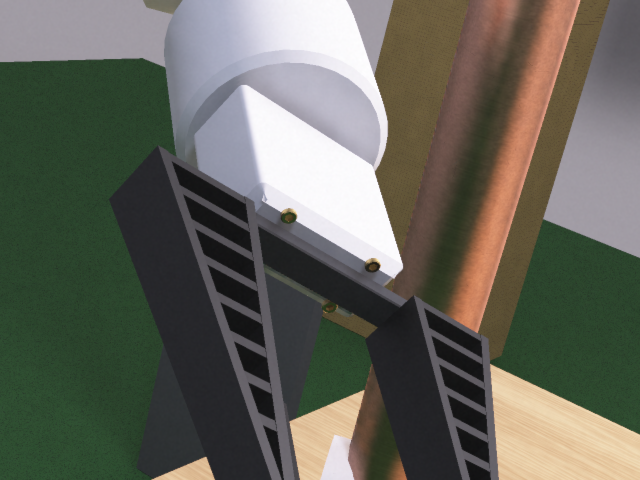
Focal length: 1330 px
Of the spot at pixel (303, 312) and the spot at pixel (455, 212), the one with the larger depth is the spot at pixel (303, 312).
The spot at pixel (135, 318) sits 361 centimeters from the camera.
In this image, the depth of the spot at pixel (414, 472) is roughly 37 centimeters.
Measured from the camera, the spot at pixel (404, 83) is 368 centimeters away.
